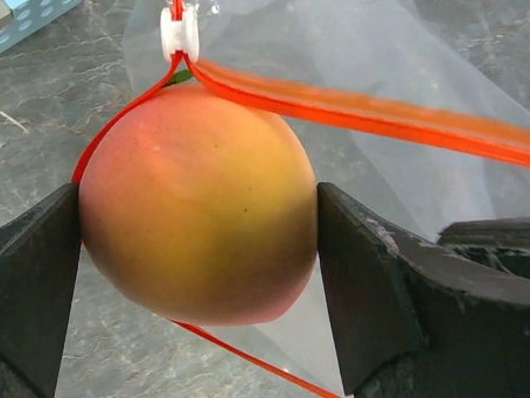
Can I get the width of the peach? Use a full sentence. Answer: The real-world width of the peach is close to 6.9 cm.
